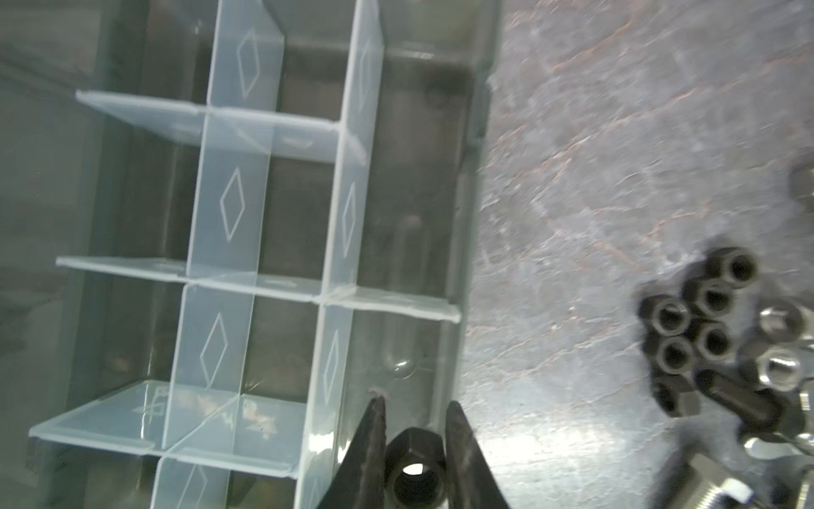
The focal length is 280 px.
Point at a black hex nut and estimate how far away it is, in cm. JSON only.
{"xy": [733, 264], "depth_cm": 17.2}
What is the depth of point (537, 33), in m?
0.178
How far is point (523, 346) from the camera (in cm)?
17.6
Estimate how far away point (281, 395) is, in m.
0.175
